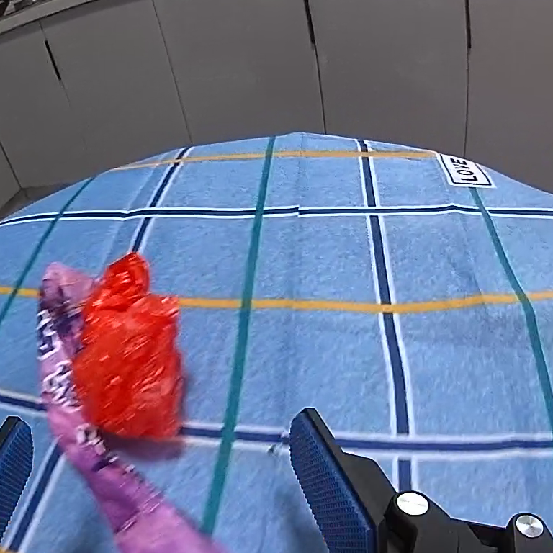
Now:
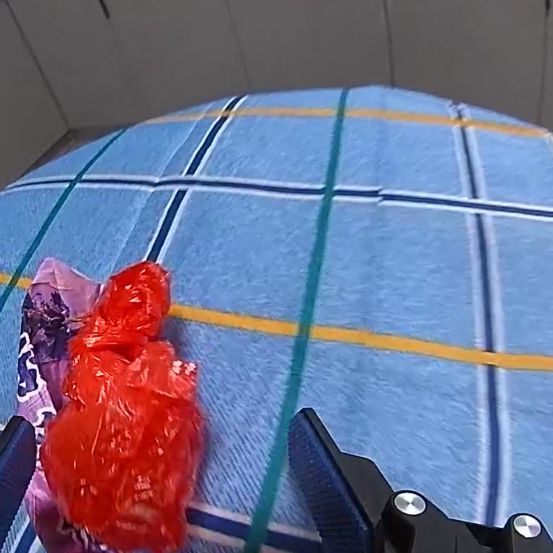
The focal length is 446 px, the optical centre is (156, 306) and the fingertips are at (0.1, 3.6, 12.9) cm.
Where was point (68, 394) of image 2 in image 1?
[84, 341]
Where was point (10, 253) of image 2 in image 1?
[10, 271]
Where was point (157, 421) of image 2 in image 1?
[156, 335]
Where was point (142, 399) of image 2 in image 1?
[145, 319]
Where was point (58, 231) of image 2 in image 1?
[49, 253]
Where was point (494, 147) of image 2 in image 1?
[390, 169]
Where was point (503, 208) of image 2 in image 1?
[395, 210]
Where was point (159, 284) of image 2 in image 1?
[144, 267]
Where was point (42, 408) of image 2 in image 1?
[60, 362]
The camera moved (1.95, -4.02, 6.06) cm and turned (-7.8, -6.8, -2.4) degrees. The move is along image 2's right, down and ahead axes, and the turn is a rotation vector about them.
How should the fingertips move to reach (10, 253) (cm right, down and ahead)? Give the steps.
Match in image 1: (10, 271)
Lens distortion: small
Without the rotation = (10, 271) rotated by (7.8, 6.8, 2.4) degrees = (67, 206)
Disparity in x = 67 - 10 = 57 px
Pixels from centre = 67 - 156 = -89 px
Depth = (focal length * move right - pixels from centre * move ahead) / disparity = (446 * 1.95 - (-89) * 6.06) / 57 = (869.7 - (-539.34)) / 57 = 1409.04 / 57 = 24.7 cm
Right of the camera ≈ -8.4 cm
Down from the camera ≈ -3.1 cm
Offset = (right, down, depth) - fingertips = (-8.4, -3.1, 24.7) - (0.1, 3.6, 12.9) = (-8.5, -6.7, 11.8) cm
Between the fingers? no
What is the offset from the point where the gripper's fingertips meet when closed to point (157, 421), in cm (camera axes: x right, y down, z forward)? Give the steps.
Match in image 1: (156, 335)
Lens distortion: small
Without the rotation = (156, 335) rotated by (7.8, 6.8, 2.4) degrees = (209, 275)
Disparity in y = 275 - 421 = -146 px
Pixels from centre = 275 - 306 = -31 px
Depth = (focal length * move down - pixels from centre * move ahead) / disparity = (446 * (-4.02) - (-31) * 6.06) / (-146) = (-1792.92 - (-187.86)) / (-146) = -1605.06 / (-146) = 11.0 cm
Right of the camera = (x - centre x) * depth / focal length = (157 - 156) * 11.0 / 446 = 0.0 cm
Down from the camera = (y - centre y) * depth / focal length = (421 - 306) * 11.0 / 446 = 2.8 cm
Offset = (right, down, depth) - fingertips = (0.0, 2.8, 11.0) - (0.1, 3.6, 12.9) = (-0.1, -0.8, -1.9) cm
Between the fingers? maybe
